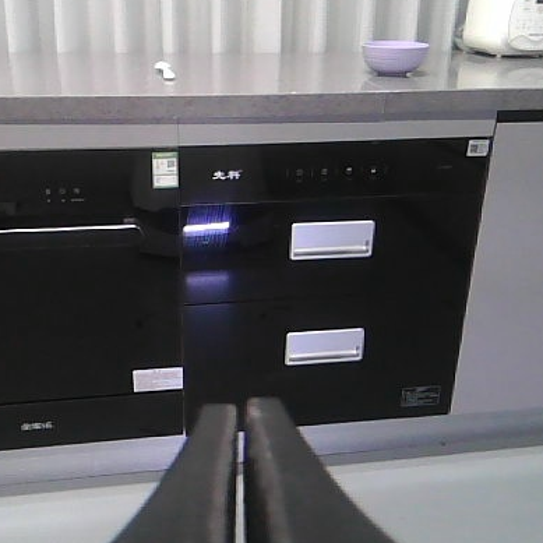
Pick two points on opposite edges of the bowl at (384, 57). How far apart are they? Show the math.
Real size: about 11.5 cm
Edges: (363, 57), (423, 57)
Apparent size = 423 - 363 = 60 px
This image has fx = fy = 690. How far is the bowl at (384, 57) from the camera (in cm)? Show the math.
Distance from the camera = focal length * real size / apparent size = 690 * 11.5 / 60 = 132.2 cm
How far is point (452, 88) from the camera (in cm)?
125.6
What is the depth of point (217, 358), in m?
1.41
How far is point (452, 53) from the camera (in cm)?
175.1
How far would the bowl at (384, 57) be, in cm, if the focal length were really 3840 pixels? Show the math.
Distance from the camera = focal length * real size / apparent size = 3840 * 11.5 / 60 = 736.0 cm
